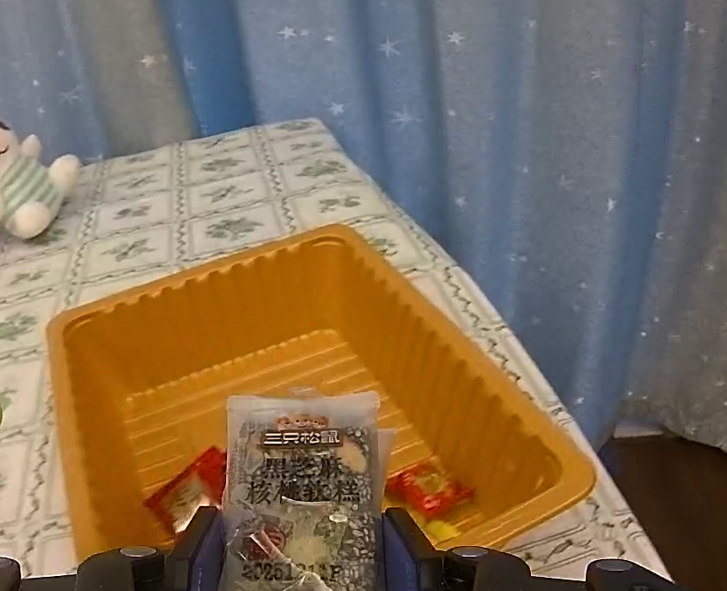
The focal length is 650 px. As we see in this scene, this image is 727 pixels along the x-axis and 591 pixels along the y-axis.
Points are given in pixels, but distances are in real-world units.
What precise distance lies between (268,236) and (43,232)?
0.856 ft

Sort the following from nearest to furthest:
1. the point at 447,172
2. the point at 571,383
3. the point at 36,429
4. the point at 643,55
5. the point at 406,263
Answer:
the point at 36,429 → the point at 406,263 → the point at 643,55 → the point at 447,172 → the point at 571,383

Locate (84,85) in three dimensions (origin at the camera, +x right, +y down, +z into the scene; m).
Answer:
(-0.385, -0.306, 0.845)

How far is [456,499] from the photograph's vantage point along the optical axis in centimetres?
31.2

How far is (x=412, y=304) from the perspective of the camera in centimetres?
36.8

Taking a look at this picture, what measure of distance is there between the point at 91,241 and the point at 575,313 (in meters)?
0.718

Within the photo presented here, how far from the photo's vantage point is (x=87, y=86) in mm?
847

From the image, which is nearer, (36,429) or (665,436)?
(36,429)

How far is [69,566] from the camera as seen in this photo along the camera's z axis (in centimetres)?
30.1

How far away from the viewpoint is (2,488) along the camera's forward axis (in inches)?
13.70

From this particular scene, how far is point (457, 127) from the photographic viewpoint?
0.898m

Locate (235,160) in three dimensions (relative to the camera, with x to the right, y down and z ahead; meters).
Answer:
(-0.143, -0.156, 0.735)

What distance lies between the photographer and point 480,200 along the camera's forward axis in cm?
94.9

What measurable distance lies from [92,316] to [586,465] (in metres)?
0.298

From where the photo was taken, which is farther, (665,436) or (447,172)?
(665,436)

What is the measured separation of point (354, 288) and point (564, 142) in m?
0.563

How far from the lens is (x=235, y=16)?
81.8cm

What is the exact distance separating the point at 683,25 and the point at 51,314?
89.0 cm

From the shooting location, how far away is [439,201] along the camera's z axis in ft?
3.193

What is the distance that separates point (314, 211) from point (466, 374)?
0.315m

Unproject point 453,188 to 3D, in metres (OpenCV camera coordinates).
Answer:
(0.132, -0.156, 0.952)

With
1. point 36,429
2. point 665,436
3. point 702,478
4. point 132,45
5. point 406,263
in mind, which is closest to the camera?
point 36,429
